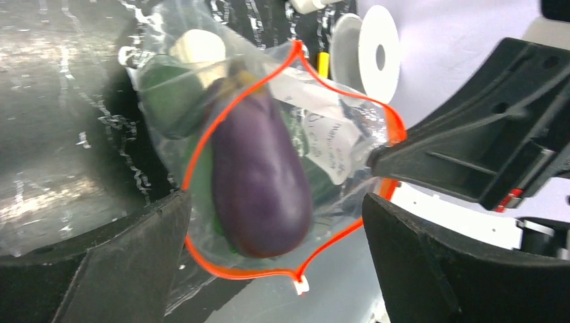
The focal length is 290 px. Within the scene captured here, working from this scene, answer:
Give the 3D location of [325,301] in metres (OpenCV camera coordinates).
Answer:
(0.104, 0.310, 0.657)

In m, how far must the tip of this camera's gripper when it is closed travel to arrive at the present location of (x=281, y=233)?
0.054

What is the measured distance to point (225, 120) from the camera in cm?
19.7

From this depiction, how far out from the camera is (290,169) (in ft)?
0.650

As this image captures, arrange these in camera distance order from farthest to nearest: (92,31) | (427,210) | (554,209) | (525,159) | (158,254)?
(554,209) > (427,210) > (92,31) > (525,159) > (158,254)

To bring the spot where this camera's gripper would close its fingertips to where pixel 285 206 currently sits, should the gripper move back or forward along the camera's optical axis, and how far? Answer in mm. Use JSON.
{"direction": "forward", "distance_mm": 44}

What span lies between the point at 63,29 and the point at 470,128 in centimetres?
33.8

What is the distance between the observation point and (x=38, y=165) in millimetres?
255

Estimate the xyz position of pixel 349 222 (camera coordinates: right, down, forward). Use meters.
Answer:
(0.050, 0.041, 0.208)

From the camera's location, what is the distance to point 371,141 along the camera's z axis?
0.187 metres

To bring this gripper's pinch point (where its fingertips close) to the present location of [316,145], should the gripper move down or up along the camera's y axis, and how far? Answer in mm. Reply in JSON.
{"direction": "up", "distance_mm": 31}

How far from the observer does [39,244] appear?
0.262 meters

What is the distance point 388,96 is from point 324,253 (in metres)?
0.376

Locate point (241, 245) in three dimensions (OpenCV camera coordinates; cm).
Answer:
(-2.7, 5.7, 20.4)

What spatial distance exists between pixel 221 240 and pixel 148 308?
10.5 cm

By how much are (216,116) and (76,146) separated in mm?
169

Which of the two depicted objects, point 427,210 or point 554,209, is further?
point 554,209

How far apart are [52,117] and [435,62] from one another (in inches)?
27.06

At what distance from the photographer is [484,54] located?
1.873ft

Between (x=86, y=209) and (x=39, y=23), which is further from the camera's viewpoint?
(x=86, y=209)

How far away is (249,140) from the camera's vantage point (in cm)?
19.3

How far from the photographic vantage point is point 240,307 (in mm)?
459

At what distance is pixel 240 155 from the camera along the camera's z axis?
0.637ft

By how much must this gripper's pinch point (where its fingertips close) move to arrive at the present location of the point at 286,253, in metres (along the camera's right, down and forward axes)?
(0.007, 0.045, 0.057)

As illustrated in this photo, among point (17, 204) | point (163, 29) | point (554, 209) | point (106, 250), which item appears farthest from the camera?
point (554, 209)

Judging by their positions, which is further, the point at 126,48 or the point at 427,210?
the point at 427,210
